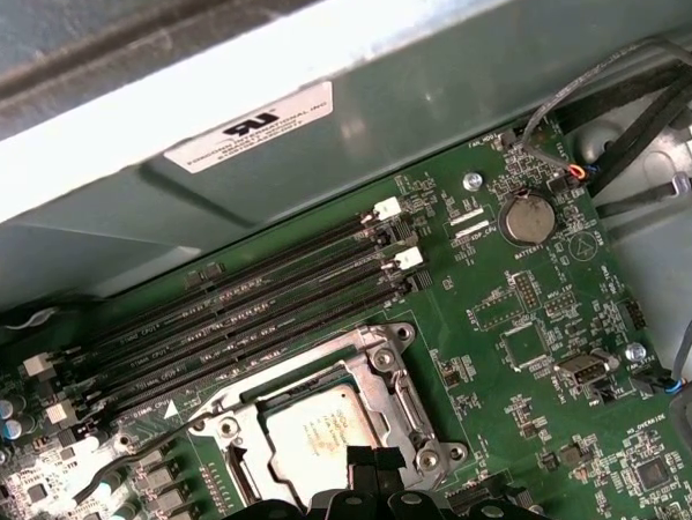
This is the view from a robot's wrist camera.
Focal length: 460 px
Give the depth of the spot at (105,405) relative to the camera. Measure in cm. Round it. 19 centimetres
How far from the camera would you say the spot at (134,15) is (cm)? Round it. 4 centimetres
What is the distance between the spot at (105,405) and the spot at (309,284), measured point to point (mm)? 99 millimetres
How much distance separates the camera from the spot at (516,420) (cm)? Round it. 19 centimetres
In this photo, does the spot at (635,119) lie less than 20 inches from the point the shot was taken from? yes
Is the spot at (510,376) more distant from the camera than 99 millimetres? yes
